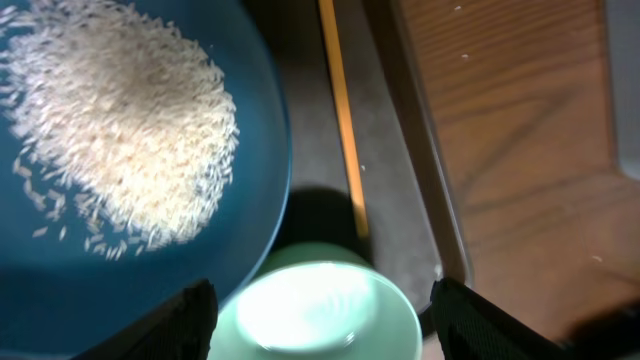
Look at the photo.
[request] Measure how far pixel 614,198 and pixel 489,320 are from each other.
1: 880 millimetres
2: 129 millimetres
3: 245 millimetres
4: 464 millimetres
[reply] 3
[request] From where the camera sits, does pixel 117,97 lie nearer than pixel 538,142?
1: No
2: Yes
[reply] 2
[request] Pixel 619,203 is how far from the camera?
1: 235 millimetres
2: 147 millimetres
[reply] 1
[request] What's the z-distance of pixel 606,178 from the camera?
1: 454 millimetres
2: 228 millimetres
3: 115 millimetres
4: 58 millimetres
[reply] 2
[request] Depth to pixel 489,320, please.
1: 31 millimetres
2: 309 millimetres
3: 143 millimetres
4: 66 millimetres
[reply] 4
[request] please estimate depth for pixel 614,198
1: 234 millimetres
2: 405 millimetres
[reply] 1
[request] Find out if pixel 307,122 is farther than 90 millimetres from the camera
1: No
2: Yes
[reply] 2
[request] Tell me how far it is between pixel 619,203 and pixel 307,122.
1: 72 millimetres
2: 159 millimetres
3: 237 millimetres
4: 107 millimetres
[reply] 3
